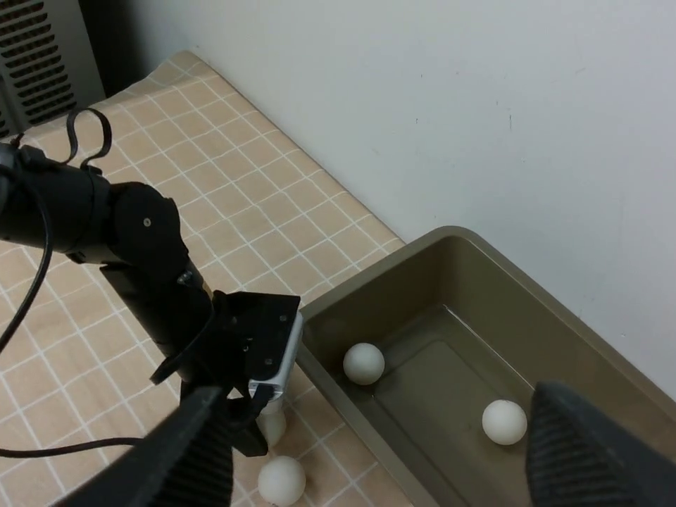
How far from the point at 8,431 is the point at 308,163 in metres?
0.449

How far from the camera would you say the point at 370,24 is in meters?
0.624

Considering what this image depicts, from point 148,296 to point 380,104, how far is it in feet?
1.134

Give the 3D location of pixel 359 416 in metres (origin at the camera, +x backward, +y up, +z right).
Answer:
(-0.507, -0.130, 0.017)

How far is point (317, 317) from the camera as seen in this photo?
22.62 inches

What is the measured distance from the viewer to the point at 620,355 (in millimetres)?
554

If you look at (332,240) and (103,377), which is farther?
(332,240)

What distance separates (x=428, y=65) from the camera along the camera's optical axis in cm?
58.4

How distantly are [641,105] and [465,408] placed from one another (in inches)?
12.61

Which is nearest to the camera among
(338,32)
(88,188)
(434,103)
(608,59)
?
(88,188)

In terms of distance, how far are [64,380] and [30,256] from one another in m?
0.166

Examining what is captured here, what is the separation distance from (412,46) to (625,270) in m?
0.273

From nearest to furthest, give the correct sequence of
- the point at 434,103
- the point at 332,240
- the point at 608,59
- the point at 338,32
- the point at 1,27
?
the point at 608,59 < the point at 434,103 < the point at 338,32 < the point at 332,240 < the point at 1,27

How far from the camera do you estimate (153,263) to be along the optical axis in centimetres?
43.1

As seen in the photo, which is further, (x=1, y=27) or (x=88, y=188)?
(x=1, y=27)

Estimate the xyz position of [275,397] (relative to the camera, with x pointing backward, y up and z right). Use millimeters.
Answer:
(-459, -104, -45)

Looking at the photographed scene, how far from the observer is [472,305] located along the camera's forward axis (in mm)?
657

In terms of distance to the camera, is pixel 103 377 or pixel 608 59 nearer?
pixel 608 59

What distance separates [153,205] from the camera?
1.428ft

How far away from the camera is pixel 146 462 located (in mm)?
88

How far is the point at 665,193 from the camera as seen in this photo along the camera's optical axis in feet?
1.466

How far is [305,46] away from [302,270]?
0.255 meters

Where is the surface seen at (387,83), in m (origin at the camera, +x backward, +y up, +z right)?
(-0.644, 0.171, 0.050)
